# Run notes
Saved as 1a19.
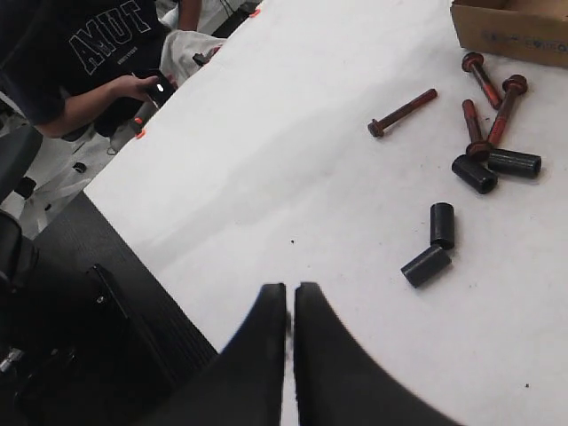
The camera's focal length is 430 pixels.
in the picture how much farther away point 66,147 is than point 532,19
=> Looks like 2.592 meters.
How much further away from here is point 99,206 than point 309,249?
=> Approximately 0.250 meters.
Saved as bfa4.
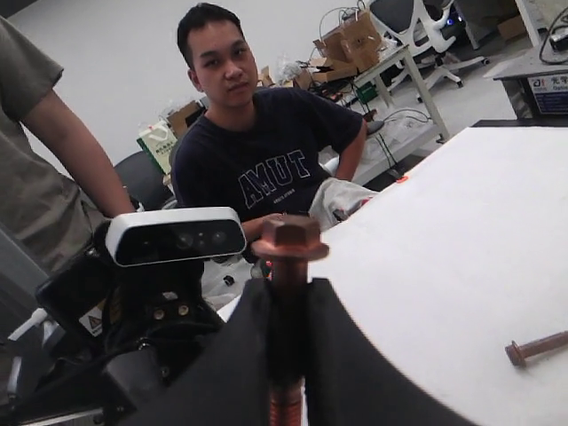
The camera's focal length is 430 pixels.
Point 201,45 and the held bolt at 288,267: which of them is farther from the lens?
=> It's point 201,45.
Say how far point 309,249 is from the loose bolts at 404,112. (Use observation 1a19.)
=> The distance is about 0.166 meters.
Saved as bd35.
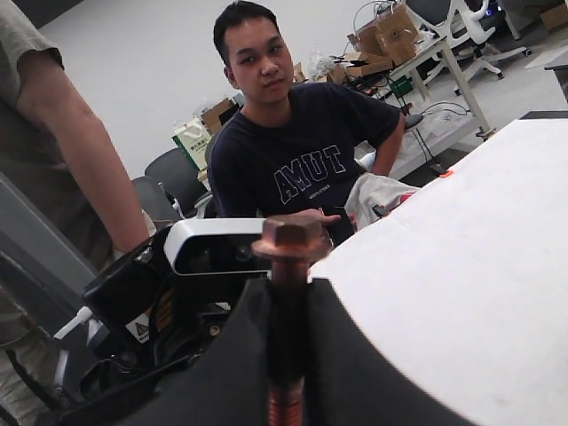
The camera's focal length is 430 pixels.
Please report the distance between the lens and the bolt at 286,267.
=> Approximately 0.104 meters.
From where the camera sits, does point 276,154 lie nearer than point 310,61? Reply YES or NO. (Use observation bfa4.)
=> YES.
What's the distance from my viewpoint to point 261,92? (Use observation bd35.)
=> 1.065 meters.
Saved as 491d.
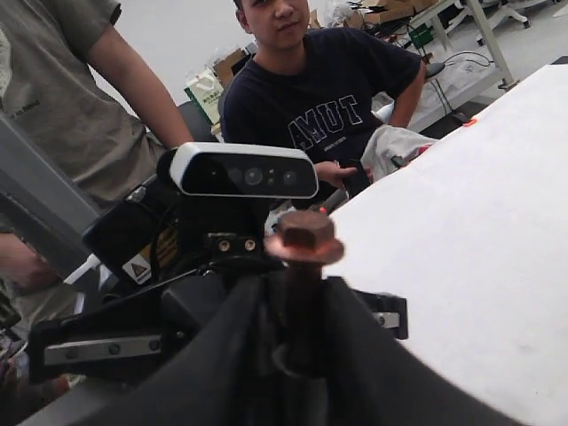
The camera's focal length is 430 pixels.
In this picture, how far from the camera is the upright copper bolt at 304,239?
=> I'd estimate 0.101 meters.
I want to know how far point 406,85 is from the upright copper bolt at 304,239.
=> Approximately 1.240 meters.
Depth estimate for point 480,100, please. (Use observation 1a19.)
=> It's roughly 0.399 meters from the lens.
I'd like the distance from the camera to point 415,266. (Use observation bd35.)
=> Estimated at 0.557 meters.
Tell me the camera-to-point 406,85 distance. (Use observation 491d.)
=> Approximately 1.253 meters.
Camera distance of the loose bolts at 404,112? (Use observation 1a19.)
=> Depth: 0.432 meters.
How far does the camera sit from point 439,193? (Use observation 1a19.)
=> I'd say 0.365 meters.
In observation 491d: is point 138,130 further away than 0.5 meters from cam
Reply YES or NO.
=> YES.
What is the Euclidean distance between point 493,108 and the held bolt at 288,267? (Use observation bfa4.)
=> My estimate is 2.583 meters.
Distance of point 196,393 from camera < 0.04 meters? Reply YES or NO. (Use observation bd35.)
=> NO.
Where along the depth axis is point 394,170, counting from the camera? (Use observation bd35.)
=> About 2.281 meters from the camera.
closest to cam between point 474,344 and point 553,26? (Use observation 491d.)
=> Should be point 474,344.
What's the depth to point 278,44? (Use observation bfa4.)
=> 3.599 meters or so.
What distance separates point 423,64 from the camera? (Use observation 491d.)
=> Somewhere near 1.253 meters.
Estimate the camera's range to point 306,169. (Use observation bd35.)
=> It's about 1.195 meters away.
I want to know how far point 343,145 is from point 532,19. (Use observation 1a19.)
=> They're about 0.195 meters apart.
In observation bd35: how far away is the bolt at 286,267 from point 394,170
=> roughly 2.250 meters
